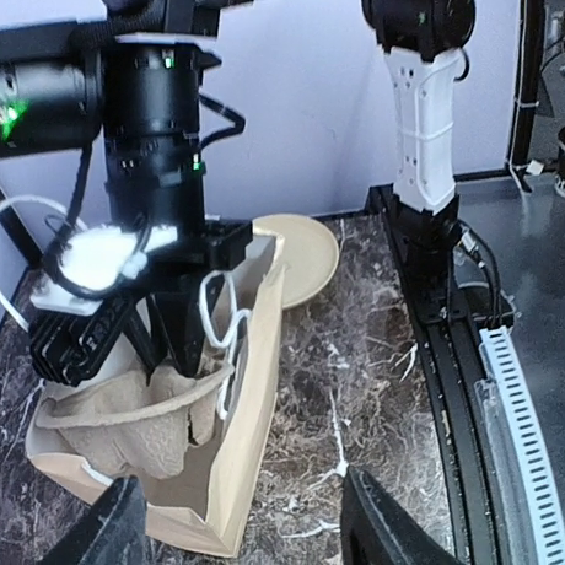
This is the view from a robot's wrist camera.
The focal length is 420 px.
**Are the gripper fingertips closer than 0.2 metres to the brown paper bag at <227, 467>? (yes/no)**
yes

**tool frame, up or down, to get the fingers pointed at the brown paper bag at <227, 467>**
down

